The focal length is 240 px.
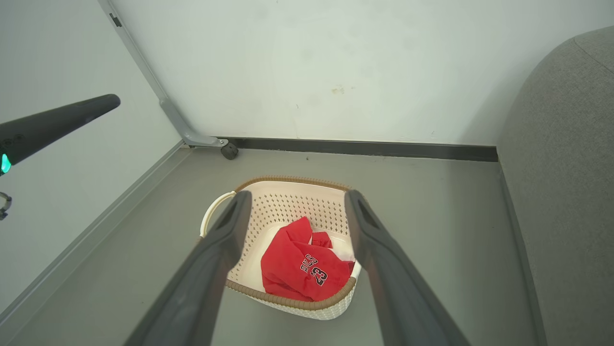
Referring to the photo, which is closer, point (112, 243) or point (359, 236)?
point (359, 236)

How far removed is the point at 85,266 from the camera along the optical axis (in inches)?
25.14

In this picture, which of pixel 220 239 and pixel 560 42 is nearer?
pixel 220 239

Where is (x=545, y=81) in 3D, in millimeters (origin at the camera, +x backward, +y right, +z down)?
(-328, 348, -163)

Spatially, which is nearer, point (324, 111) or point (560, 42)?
point (560, 42)

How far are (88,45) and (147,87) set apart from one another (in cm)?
17.9

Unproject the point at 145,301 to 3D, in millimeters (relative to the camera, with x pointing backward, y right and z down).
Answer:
(-529, -374, 251)

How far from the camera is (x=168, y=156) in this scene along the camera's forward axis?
2.781ft

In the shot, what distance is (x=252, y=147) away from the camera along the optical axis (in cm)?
85.8

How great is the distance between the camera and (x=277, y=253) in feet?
1.50

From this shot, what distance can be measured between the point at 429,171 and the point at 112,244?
91.9cm

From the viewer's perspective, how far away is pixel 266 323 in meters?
0.45

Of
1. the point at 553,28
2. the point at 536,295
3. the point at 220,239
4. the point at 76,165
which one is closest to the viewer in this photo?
the point at 220,239

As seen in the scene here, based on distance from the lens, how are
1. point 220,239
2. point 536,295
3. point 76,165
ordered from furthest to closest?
point 76,165 → point 536,295 → point 220,239

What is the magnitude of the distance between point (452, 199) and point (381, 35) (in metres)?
0.38

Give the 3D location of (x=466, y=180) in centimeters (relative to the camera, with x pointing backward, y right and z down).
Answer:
(-55.5, 37.8, -2.7)

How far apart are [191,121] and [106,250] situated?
1.659ft

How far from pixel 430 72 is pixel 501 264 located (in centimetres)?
39.9

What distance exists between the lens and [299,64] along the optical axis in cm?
58.0

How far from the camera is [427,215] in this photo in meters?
0.52

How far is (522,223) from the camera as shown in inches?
13.37

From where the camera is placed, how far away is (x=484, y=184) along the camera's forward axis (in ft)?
1.76

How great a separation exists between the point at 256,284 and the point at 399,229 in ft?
1.08
